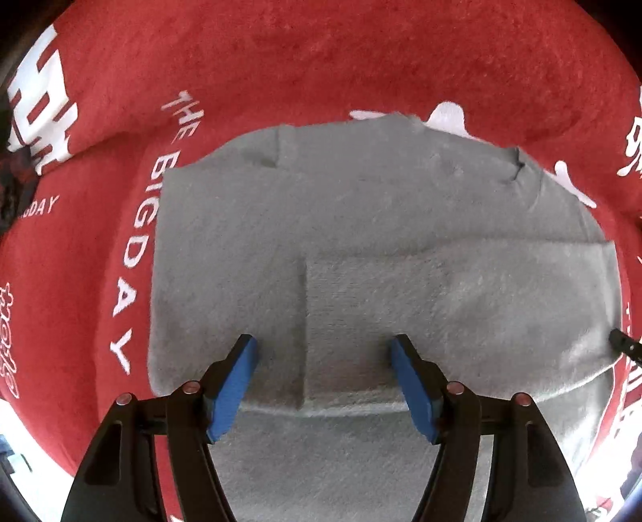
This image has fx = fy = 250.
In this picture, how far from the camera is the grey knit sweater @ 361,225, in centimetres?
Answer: around 13.8cm
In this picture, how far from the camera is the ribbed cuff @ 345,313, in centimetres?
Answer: around 12.2cm
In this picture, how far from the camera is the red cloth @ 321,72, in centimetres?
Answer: around 15.1cm
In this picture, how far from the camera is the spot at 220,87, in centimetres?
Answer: around 15.3cm
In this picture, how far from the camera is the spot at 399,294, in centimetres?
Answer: around 12.6cm
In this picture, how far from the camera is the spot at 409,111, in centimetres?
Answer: around 17.9cm
